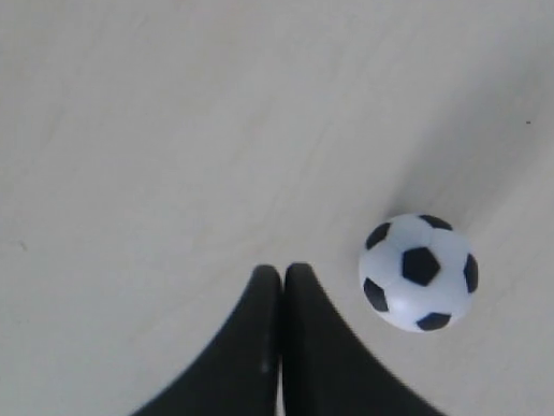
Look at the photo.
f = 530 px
**Question:** How far does the soccer ball sit to either side of the jaws in centimeters? Just the number. Positive means right.
**Answer:** +3.8

**Question:** What's the approach-axis offset to the soccer ball from the fingertips in centimeters? Just the number.
**Answer:** 2.7

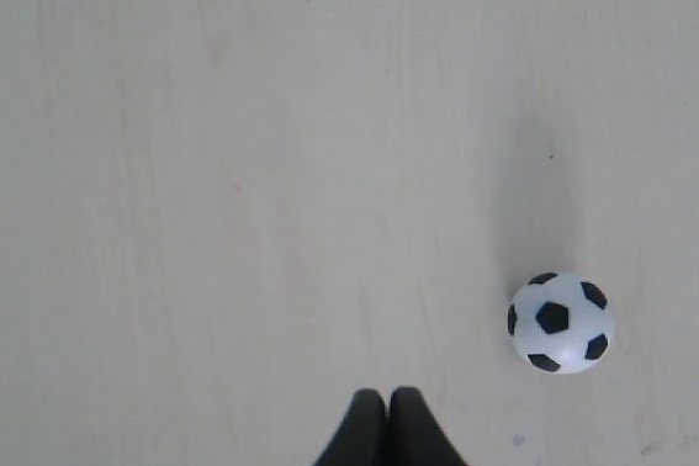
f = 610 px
**Question:** How far does the ball sit to either side of the jaws in centimeters? Just the number. Use signs: + is right.
**Answer:** +5.6

**Question:** What's the approach-axis offset to the ball from the fingertips in centimeters? Just the number.
**Answer:** 7.7

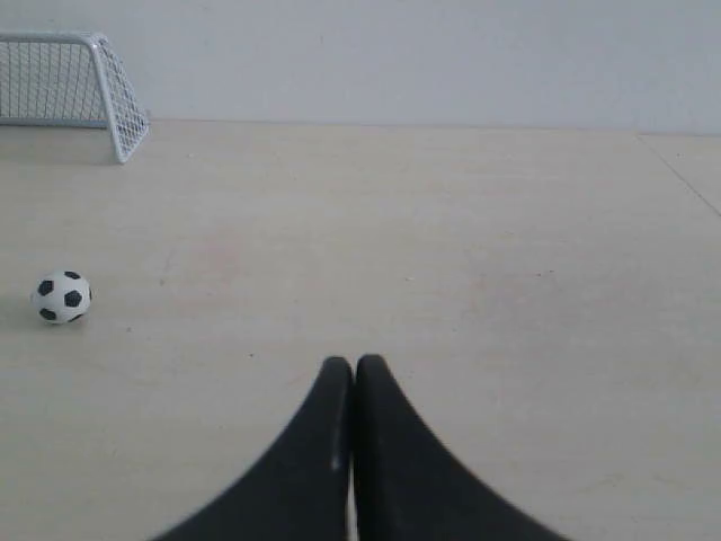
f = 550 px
**Question:** How far does the soccer ball sit to either side of the jaws in centimeters? Just the number. Use signs: + is right.
**Answer:** -18.7

**Question:** What's the approach-axis offset to the soccer ball from the fingertips in centimeters? Just the number.
**Answer:** 22.7

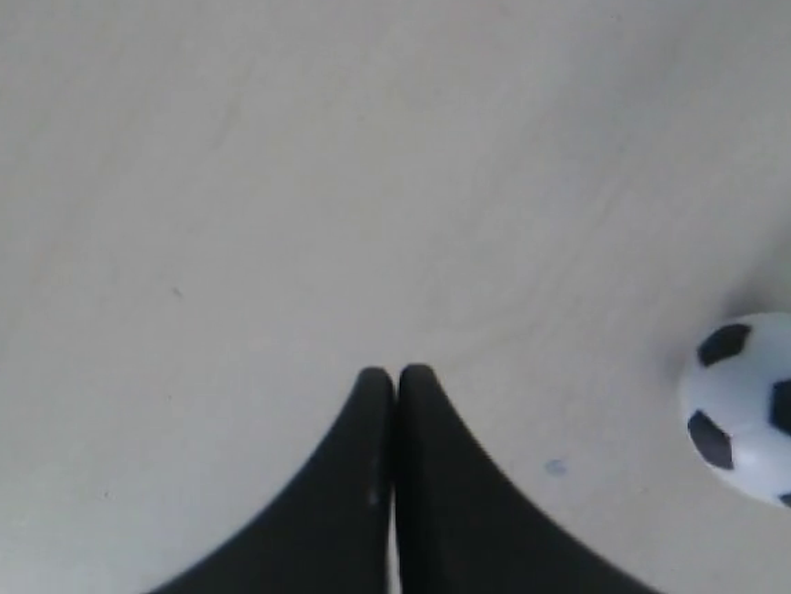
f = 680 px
**Question:** How far does the soccer ball at (769, 410) sit to either side of the jaws in centimeters? Just the number. Count right as positive.
**Answer:** +6.3

